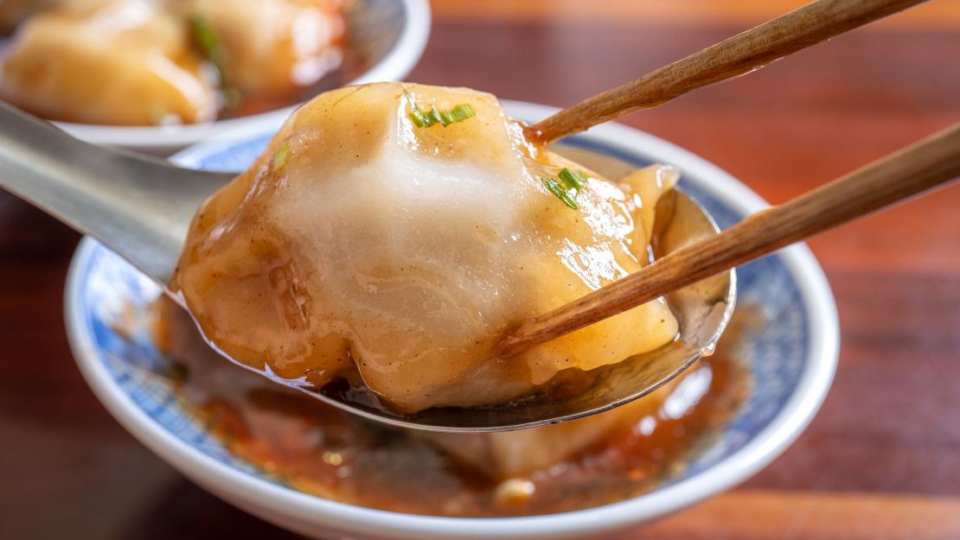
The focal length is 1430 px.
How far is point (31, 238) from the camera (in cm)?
26.1
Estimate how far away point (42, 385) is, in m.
0.228
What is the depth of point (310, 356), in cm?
18.3
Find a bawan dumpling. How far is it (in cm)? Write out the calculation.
Location: (417, 249)
Opposite edges: (186, 249), (647, 252)
Size in pixels = √((647 − 186)² + (252 − 249)²) = 461 px
True size ≈ 5.8 cm
Distance from the camera = focal length × true size / size in pixels = 1430 × 5.8 / 461 = 18.0 cm
